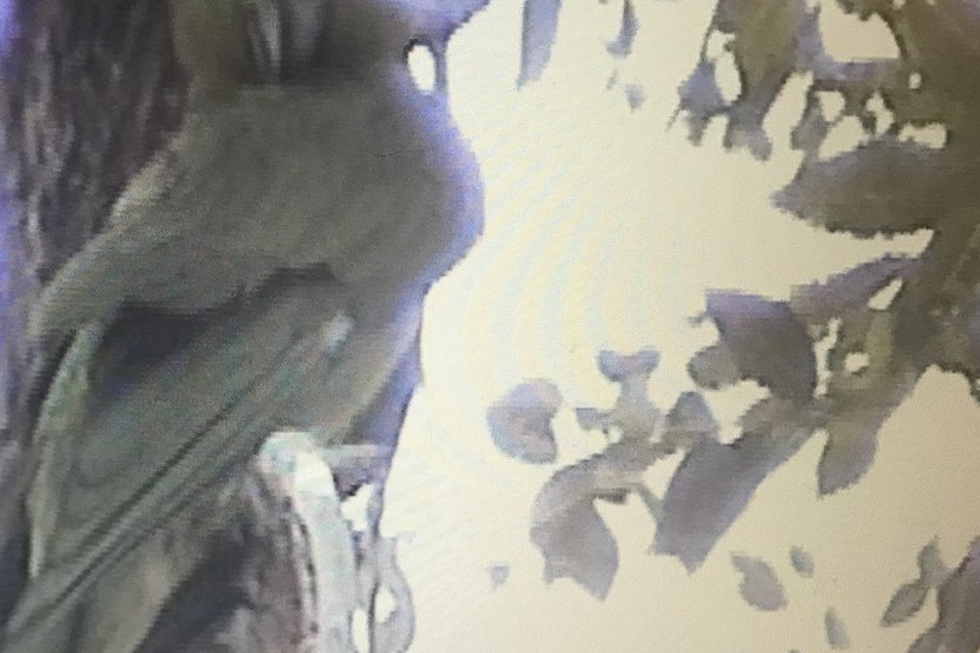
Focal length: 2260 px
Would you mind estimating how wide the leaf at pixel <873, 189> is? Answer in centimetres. 2.8
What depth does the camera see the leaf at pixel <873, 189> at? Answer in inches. 26.7
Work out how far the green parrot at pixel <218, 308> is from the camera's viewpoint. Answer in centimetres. 65.2
